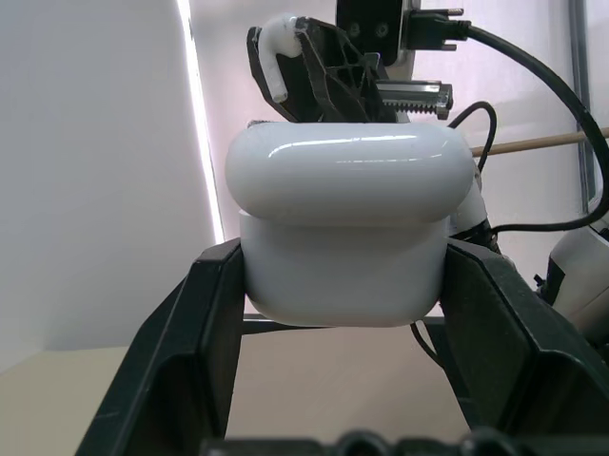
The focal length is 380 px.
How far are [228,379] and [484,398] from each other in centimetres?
5.0

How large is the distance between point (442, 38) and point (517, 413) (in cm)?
19.5

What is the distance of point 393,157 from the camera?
0.07 metres

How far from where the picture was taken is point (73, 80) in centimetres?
82.0

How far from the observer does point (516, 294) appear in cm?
6.7

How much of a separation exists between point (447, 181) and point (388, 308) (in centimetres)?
3.4

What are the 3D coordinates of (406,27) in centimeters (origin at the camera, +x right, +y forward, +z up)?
(5.6, 20.0, 11.0)

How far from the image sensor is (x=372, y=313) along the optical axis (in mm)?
90

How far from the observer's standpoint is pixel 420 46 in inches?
8.10

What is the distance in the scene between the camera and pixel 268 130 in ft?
0.25

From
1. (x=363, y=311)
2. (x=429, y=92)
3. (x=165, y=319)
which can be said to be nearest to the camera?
(x=165, y=319)

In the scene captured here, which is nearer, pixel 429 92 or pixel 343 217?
pixel 343 217

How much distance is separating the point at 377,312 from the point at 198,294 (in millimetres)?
43

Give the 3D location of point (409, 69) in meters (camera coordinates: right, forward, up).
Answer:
(0.064, 0.224, 0.097)

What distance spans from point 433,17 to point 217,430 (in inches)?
8.40

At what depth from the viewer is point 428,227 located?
0.08m

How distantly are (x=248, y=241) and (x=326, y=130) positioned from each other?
0.03 m

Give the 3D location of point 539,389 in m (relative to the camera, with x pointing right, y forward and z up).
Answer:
(0.039, 0.062, -0.027)

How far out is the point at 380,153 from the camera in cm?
7.2

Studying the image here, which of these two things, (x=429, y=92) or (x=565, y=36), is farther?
(x=565, y=36)

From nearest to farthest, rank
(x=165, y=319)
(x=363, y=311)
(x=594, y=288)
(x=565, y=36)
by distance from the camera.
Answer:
(x=165, y=319)
(x=363, y=311)
(x=594, y=288)
(x=565, y=36)

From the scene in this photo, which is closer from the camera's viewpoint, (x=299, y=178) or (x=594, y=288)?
(x=299, y=178)

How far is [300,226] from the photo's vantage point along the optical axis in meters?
0.08
